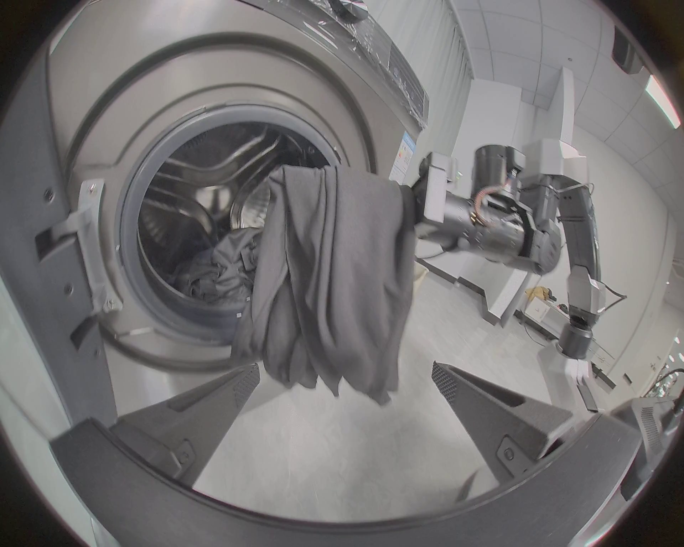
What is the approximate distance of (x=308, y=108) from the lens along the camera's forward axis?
17.6 cm

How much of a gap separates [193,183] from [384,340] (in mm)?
480

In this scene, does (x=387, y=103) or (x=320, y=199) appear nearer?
(x=320, y=199)

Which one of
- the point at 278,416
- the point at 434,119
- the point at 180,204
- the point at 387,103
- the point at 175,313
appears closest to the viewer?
the point at 175,313

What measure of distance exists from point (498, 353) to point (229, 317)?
1.607 meters

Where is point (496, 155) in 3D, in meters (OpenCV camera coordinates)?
(0.168, -0.127, 0.143)

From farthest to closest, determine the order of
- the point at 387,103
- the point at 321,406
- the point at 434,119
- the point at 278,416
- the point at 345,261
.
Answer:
the point at 434,119 → the point at 321,406 → the point at 278,416 → the point at 387,103 → the point at 345,261

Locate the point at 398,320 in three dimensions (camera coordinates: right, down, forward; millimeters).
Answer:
(49, 42, 154)

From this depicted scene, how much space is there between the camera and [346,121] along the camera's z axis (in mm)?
217

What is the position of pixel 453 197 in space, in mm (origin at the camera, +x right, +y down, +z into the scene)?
(107, -72, 155)

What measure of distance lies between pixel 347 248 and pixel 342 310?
0.048 metres

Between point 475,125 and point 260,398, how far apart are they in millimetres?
3210

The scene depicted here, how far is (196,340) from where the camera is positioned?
207 millimetres

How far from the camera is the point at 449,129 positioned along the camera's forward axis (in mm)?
1575

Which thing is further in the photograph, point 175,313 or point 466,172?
point 466,172

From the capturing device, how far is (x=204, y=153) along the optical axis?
1.011 ft

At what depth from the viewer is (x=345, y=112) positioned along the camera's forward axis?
0.680 feet

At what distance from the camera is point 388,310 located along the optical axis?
0.503 ft

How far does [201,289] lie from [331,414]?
49.1 cm

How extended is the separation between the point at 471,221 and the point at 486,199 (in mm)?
36

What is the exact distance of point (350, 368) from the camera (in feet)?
0.506

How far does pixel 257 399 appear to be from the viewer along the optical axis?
42.5cm
